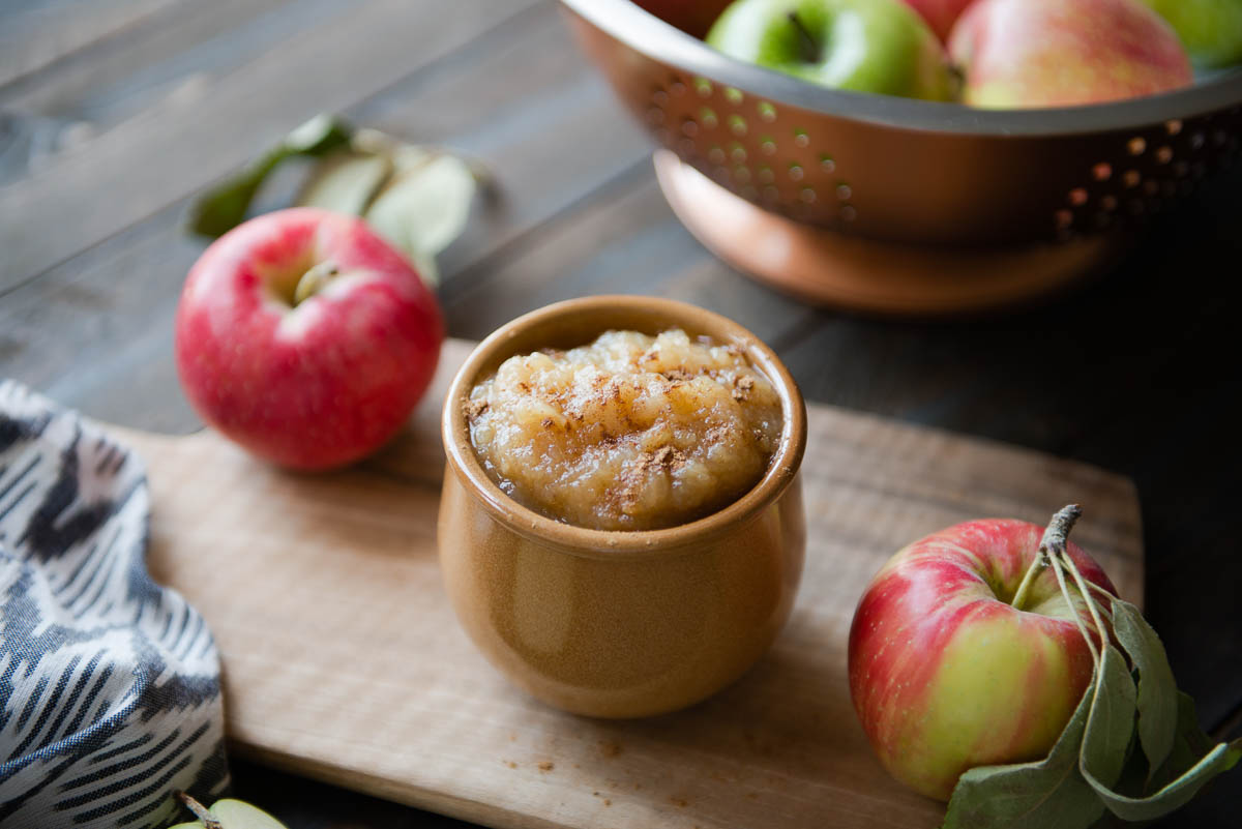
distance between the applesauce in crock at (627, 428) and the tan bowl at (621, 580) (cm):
4.0
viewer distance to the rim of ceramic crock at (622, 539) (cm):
44.2
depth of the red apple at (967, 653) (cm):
44.9
